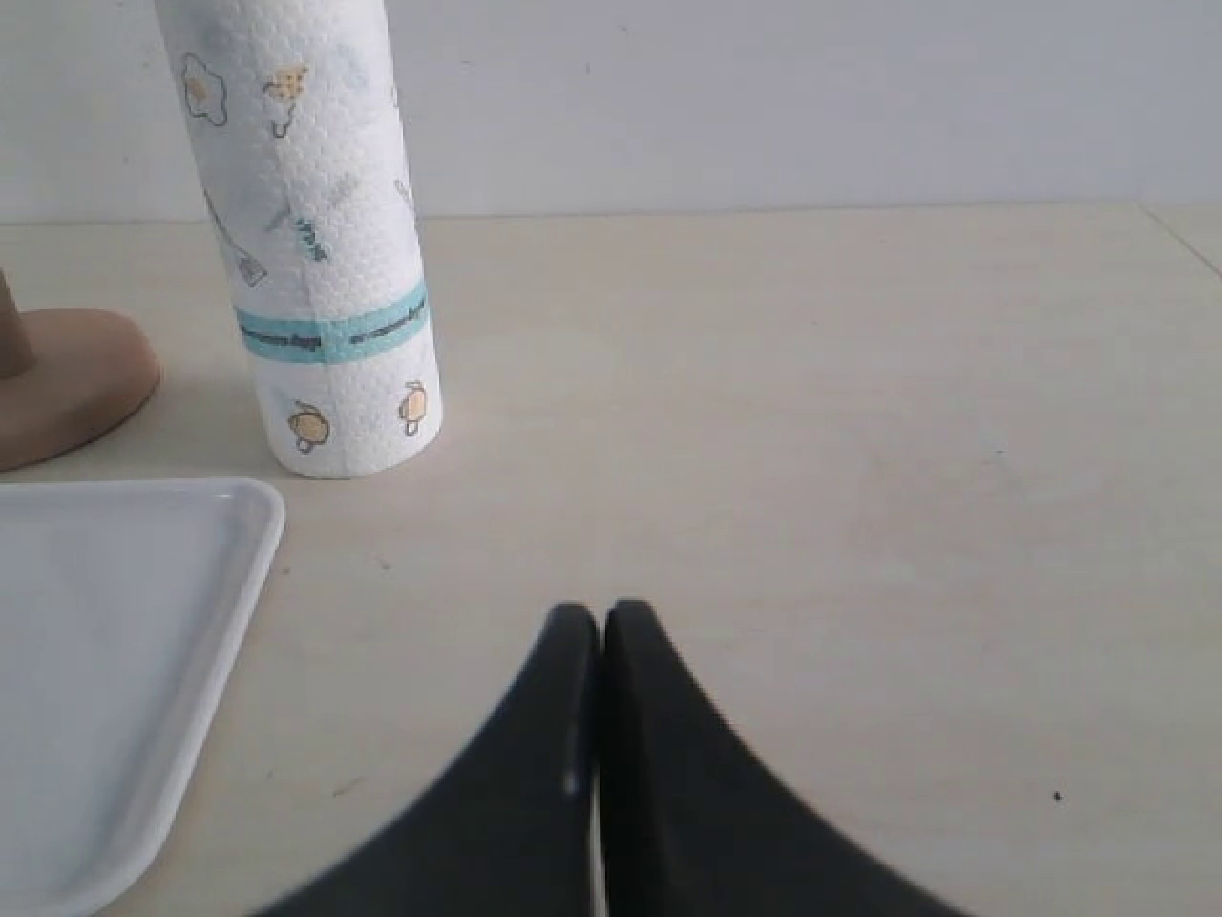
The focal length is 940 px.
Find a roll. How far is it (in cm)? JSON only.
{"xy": [287, 81], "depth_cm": 33.4}
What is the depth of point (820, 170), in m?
0.639
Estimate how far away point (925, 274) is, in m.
0.578
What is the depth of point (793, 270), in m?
0.587
